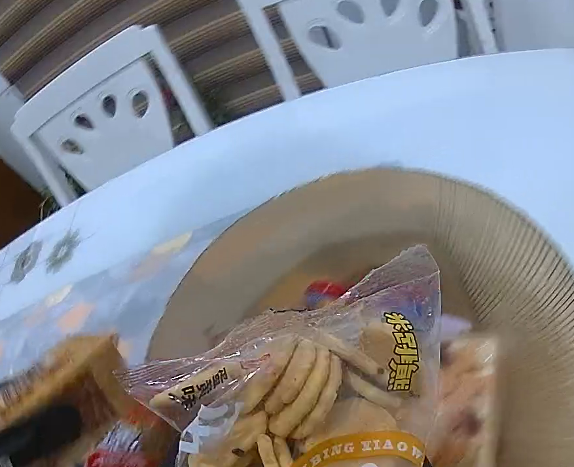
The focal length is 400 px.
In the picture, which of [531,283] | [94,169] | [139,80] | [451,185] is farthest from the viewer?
[94,169]

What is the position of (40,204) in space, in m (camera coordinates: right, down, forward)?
(-1.220, -0.217, 1.765)

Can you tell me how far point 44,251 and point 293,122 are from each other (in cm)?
43.3

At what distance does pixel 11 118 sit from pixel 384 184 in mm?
2022

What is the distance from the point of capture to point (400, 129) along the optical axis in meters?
0.42

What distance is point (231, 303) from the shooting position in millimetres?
292

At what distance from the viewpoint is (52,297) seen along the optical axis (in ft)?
1.57

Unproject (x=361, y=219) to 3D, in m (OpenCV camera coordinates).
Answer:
(0.054, -0.011, 0.292)

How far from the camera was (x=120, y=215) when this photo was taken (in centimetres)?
52.7

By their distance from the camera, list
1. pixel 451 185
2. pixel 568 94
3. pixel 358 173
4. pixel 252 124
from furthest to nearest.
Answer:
pixel 252 124, pixel 568 94, pixel 358 173, pixel 451 185

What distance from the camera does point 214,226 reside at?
0.42m

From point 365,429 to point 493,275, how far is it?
17.8 cm

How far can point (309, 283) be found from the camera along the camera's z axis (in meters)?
0.31

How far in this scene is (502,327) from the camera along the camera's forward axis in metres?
0.21

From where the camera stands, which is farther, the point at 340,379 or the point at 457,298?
the point at 457,298

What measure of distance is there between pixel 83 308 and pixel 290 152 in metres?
0.30

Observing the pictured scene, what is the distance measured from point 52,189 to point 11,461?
2.569 feet

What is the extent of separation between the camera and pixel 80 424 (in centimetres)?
13.4

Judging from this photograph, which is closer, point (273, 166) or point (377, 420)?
point (377, 420)

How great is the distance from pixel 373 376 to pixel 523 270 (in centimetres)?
16.2

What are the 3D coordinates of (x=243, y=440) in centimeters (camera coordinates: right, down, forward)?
(-1.0, 4.7, 8.4)

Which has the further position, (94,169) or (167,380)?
(94,169)

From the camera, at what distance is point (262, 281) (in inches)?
11.98
